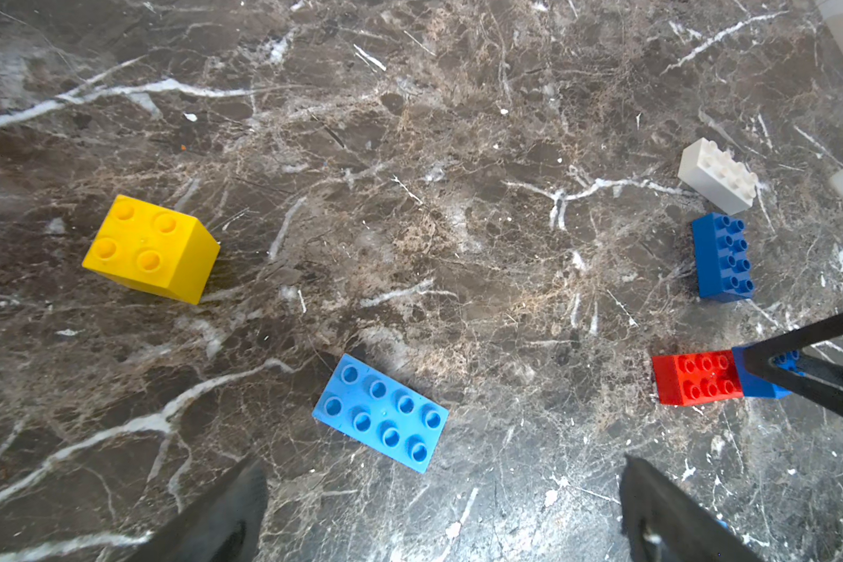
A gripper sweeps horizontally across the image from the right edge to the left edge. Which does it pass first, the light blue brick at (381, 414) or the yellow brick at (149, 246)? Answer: the light blue brick
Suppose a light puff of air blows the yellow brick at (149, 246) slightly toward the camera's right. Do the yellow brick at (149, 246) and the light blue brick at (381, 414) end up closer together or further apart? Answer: closer together
